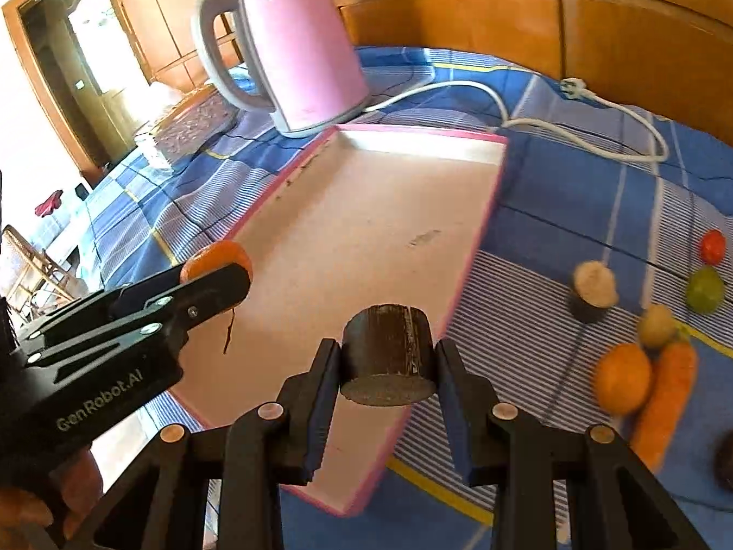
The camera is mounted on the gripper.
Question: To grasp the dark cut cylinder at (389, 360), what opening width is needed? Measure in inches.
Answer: 1.3 inches

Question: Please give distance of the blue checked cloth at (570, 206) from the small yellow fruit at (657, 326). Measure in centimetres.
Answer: 12.8 centimetres

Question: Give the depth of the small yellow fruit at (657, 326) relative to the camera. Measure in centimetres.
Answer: 14.8 centimetres

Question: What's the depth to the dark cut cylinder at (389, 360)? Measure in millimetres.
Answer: 103 millimetres

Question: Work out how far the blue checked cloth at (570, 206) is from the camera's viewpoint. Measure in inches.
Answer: 9.6 inches

